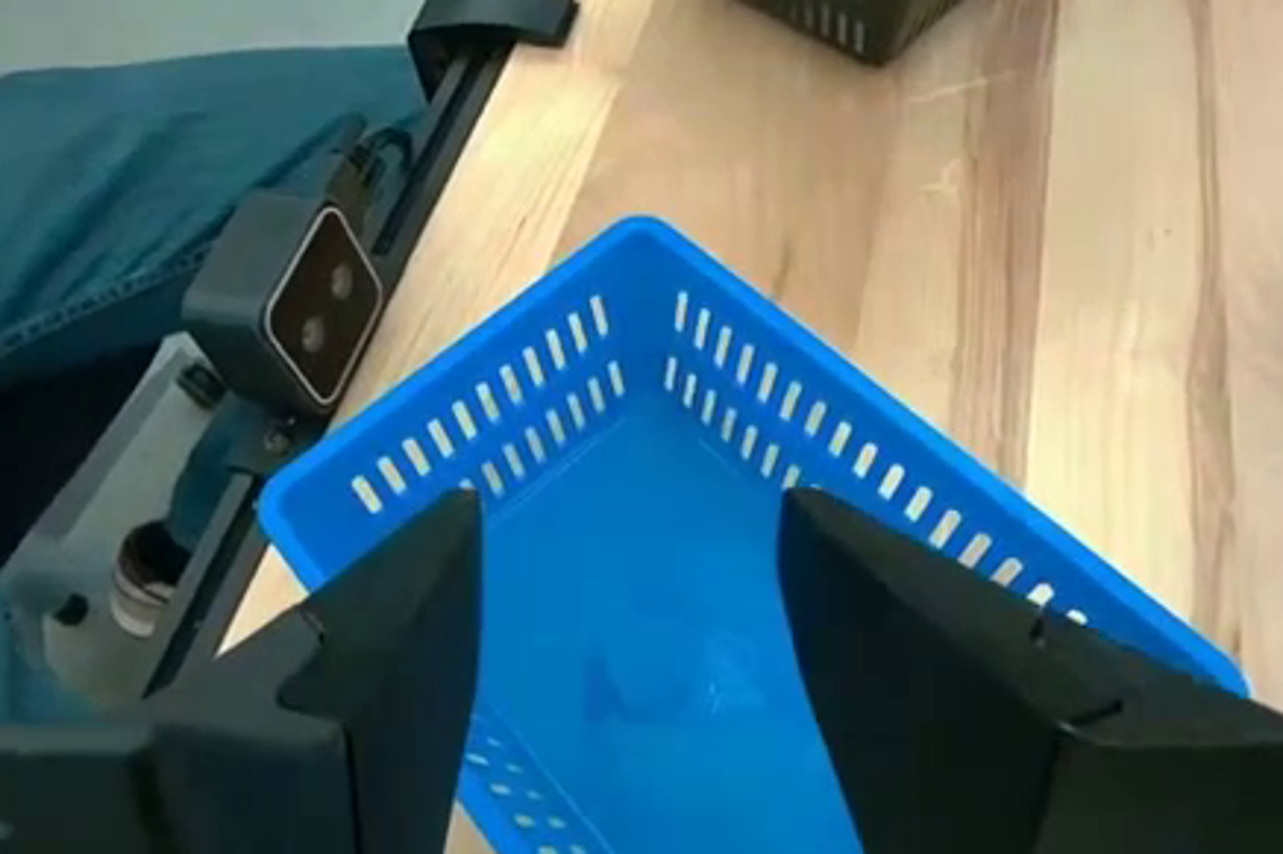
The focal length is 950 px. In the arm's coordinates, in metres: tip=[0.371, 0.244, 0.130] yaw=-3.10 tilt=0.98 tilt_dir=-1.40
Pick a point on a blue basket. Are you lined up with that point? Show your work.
Blue basket: pixel (635, 403)
Where the gripper would land if lowered straight down: (688, 765)
Offset right in the image ≈ -0.006 m
Offset up in the image ≈ 0.091 m
Image right, in the arm's axes = (cos(yaw), sin(yaw)) = (cos(-3.10), sin(-3.10)) = (-0.999, -0.042)
Image up, in the arm's axes = (-sin(yaw), cos(yaw)) = (0.042, -0.999)
Move = offset right × image right + offset up × image up = -0.006 × (-0.999, -0.042) + 0.091 × (0.042, -0.999) = (0.010, -0.091) m
Target = tip + move = (0.371, 0.244) + (0.010, -0.091) = (0.381, 0.153) m
Distance to move = √(0.010² + (-0.091)²) = 0.092 m
Lined up (within 0.02 m)? 0.092 ≥ 0.02, so no
